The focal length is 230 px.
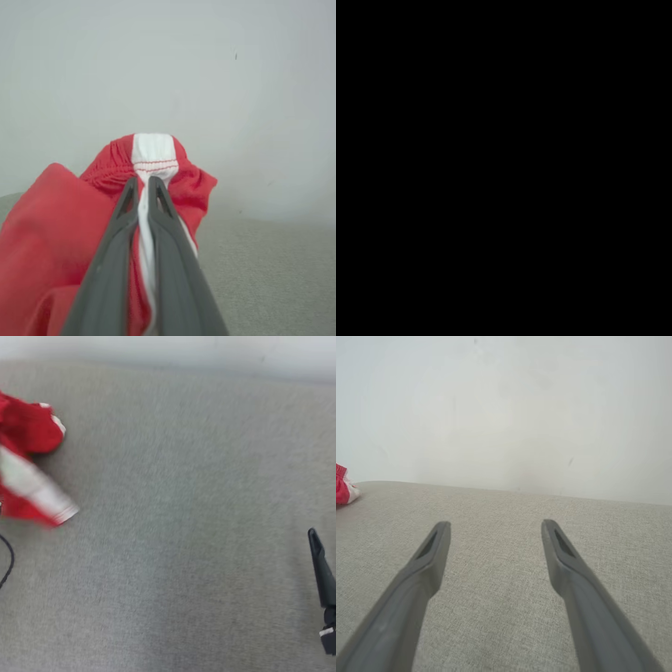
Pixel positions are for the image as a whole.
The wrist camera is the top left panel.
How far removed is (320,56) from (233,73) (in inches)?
5.91

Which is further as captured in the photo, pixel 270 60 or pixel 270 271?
pixel 270 60

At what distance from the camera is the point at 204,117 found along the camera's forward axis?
43.6 centimetres

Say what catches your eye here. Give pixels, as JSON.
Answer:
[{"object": "garment", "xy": [51, 224]}]

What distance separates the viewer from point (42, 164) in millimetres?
445

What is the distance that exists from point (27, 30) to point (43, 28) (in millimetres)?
25

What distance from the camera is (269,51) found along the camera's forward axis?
0.392 m

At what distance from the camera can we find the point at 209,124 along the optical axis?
0.445m

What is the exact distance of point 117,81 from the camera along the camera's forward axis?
383 mm

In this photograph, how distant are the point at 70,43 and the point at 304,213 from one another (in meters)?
0.630

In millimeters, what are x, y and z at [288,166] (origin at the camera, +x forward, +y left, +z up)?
(520, -253, 4)

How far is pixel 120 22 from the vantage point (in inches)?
13.36

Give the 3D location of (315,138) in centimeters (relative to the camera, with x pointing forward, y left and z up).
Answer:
(49.2, -29.4, 5.9)

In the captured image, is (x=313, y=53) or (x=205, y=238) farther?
(x=313, y=53)

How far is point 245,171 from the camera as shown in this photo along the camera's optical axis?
1.683 ft

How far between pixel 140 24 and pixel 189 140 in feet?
0.719

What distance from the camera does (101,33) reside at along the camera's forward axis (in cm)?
34.2

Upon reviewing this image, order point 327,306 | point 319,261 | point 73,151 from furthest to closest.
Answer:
point 73,151 → point 319,261 → point 327,306
